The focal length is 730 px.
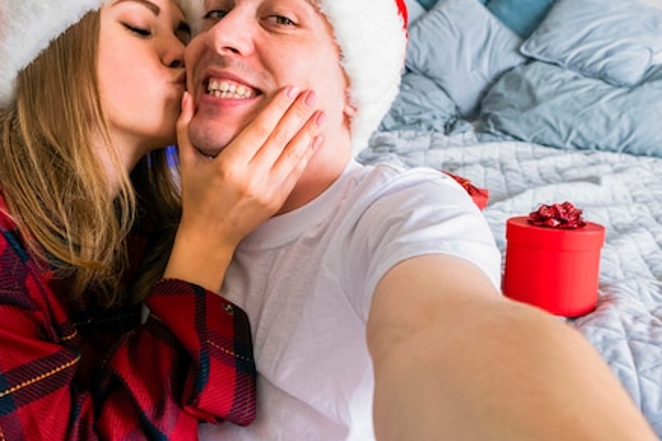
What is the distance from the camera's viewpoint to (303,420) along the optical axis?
84 centimetres

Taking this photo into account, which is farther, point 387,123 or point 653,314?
point 387,123

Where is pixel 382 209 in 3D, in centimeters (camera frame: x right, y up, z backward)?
(6, 1, -79)

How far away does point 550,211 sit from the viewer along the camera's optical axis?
148 centimetres

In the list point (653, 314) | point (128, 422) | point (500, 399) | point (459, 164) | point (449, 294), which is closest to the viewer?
point (500, 399)

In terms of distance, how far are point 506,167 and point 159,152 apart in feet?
4.67

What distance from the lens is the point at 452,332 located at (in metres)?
0.47

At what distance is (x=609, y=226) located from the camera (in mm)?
1931

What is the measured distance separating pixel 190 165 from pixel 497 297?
0.59m

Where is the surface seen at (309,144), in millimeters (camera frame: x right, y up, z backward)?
(-29, 104, -997)

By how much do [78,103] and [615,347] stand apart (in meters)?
0.94

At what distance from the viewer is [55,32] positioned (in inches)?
43.4

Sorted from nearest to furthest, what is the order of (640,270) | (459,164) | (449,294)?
(449,294), (640,270), (459,164)

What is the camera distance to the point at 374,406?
0.47m

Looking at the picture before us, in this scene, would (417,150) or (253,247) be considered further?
(417,150)

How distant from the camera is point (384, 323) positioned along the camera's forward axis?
1.80ft

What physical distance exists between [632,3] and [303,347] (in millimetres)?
2837

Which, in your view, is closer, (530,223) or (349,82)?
(349,82)

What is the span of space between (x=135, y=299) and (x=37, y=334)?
0.88 feet

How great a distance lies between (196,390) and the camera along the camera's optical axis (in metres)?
0.85

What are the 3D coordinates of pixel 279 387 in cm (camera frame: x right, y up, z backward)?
(-6, -20, -87)

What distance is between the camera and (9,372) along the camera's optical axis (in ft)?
2.71

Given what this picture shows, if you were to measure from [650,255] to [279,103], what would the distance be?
1.11 m
